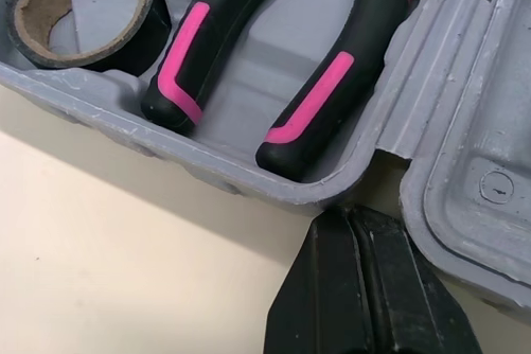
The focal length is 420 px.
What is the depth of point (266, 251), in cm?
9.8
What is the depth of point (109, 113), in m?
0.094
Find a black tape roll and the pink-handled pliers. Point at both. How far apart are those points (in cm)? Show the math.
Black tape roll: at (83, 6), depth ~ 11.9 cm
Pink-handled pliers: at (328, 84), depth ~ 9.2 cm
Difference in the image plane ~ 7.5 cm
Depth difference = 11.9 - 9.2 = 2.7 cm
Distance = sqrt(difference in the image plane**2 + depth difference**2) = sqrt(7.5**2 + 2.7**2) = 8.0 cm
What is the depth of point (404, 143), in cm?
8.6
